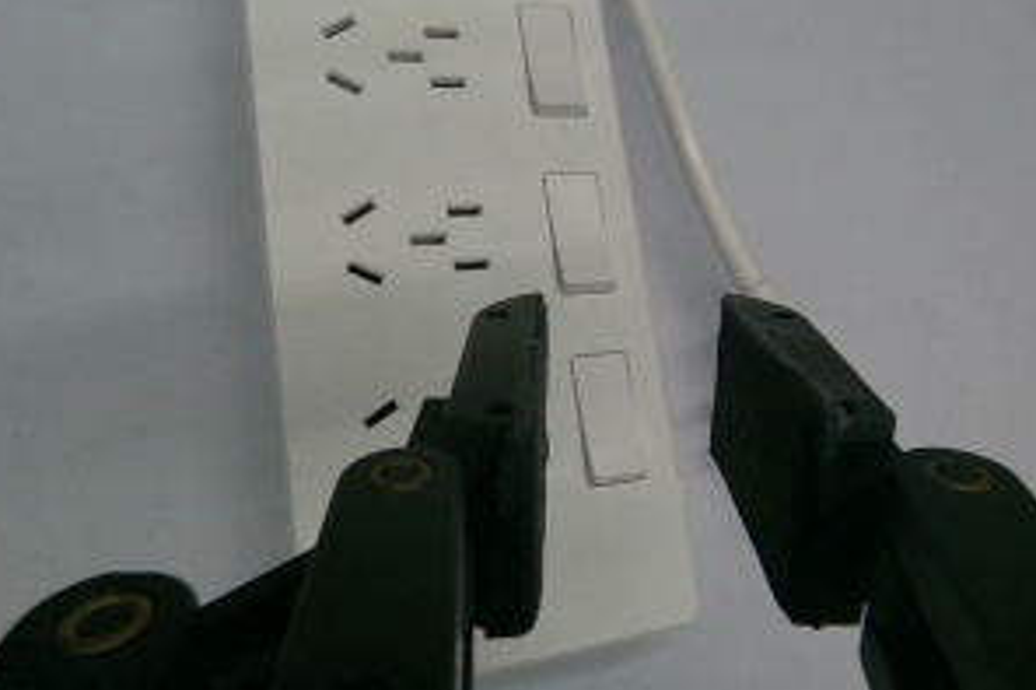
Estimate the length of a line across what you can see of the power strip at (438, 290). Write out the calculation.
True size: about 8.3 cm
Opposite edges: (273, 315), (640, 260)
Size in pixels = sqrt((640 - 273)^2 + (315 - 260)^2) = 371 px
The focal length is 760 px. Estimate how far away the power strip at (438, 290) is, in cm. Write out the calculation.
Depth = focal length * true size / size in pixels = 760 * 8.3 / 371 = 17.0 cm
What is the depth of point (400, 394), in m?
0.160
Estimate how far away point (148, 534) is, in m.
0.162
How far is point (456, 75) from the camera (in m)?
0.177
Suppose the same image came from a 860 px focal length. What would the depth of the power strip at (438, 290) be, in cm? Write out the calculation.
Depth = focal length * true size / size in pixels = 860 * 8.3 / 371 = 19.2 cm
